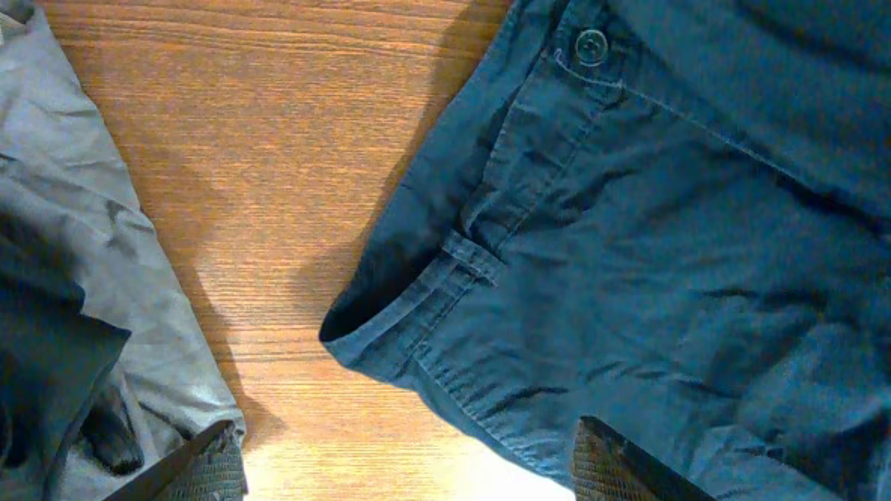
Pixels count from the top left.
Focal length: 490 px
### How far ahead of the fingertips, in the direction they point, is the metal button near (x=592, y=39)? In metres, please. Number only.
0.17

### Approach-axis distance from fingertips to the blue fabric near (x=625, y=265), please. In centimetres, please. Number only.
17

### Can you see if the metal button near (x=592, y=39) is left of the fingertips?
no

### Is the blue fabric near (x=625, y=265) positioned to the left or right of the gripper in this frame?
right

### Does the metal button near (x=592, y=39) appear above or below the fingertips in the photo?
above

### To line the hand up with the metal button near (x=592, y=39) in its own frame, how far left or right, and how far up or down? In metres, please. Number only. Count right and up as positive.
0.08, 0.07

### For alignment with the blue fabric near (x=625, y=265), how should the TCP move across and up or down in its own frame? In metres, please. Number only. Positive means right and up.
0.12, -0.04

